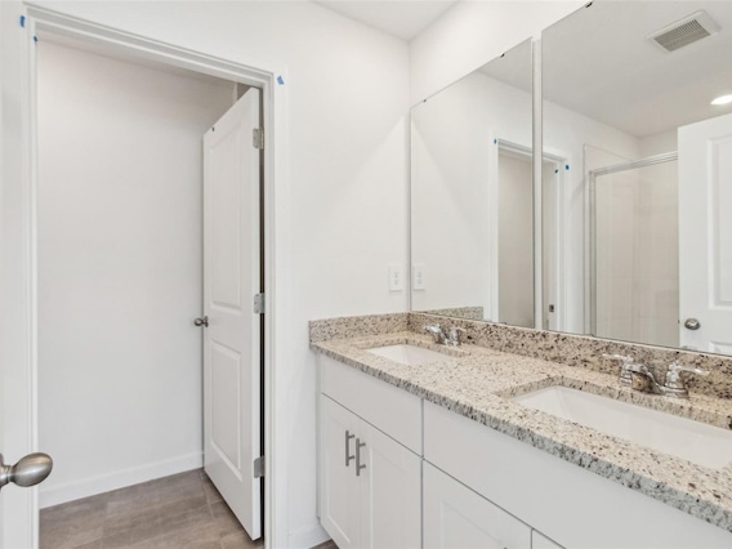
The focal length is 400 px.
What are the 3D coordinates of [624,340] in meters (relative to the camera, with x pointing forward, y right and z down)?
(1.22, 0.80, 0.20)

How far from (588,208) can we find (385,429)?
3.29ft

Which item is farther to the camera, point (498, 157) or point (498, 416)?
point (498, 157)

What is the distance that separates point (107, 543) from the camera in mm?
1781

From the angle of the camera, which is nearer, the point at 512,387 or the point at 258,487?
the point at 512,387

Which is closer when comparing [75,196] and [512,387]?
[512,387]

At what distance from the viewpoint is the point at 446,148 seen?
1876 millimetres

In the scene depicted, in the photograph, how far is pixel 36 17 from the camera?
50.3 inches

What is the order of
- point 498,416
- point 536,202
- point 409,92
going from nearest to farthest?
point 498,416, point 536,202, point 409,92

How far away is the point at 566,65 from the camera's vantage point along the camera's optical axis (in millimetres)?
1390

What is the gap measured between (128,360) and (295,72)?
1.77 metres

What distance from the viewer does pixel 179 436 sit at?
7.85 feet

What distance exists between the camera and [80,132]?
2.15 meters

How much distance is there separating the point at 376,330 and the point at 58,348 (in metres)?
1.65

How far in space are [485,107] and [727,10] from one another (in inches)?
31.2

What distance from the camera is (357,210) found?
74.0 inches

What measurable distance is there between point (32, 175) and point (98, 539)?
1586mm

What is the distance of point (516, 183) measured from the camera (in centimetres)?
159

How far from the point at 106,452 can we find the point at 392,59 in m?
2.58

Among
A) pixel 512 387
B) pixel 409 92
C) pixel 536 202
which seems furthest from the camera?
pixel 409 92

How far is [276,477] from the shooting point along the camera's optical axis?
5.47ft

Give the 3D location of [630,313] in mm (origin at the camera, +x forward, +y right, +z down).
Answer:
(1218, 820, 122)

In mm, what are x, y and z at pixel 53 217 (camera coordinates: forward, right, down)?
(2089, -1600, -294)
